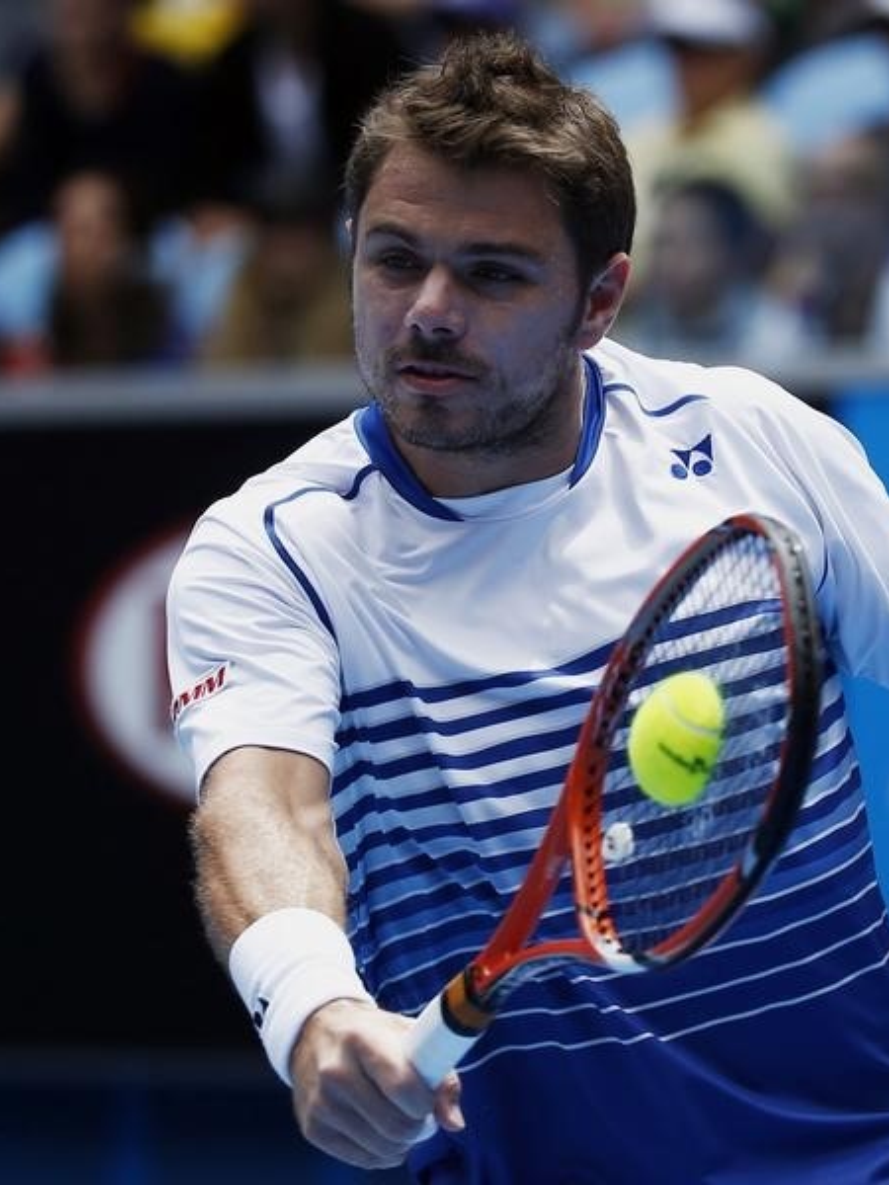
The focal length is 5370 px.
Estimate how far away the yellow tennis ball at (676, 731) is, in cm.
594.1
